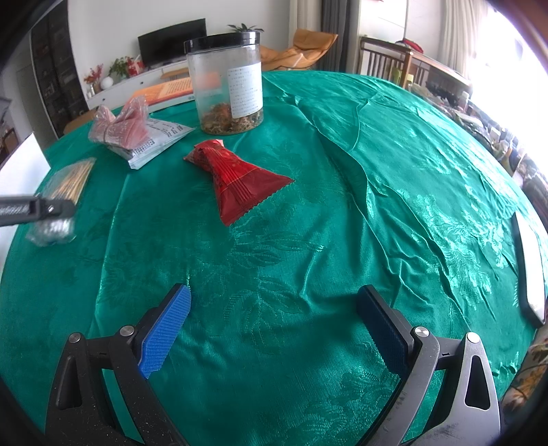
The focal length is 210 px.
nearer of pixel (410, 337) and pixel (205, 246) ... pixel (410, 337)
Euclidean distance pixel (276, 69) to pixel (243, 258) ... 72.3 inches
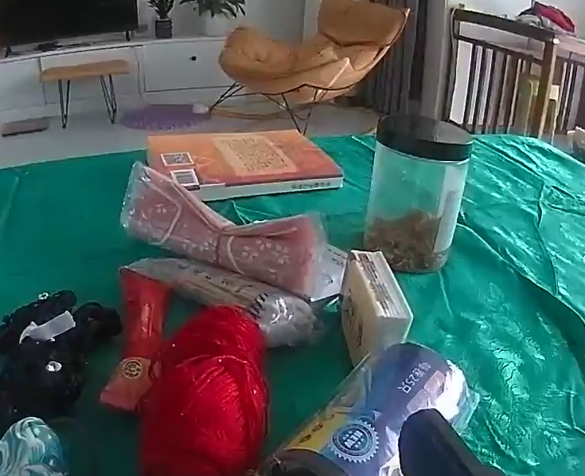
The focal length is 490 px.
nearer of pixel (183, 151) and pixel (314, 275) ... pixel (314, 275)
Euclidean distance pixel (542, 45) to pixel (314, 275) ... 89.4 inches
